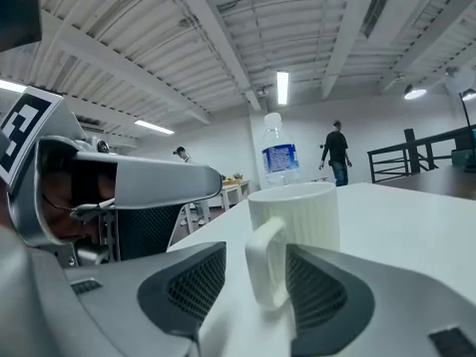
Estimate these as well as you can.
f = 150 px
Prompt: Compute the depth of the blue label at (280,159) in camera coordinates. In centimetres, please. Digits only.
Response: 25.3

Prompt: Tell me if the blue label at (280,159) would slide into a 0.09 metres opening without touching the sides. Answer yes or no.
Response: yes

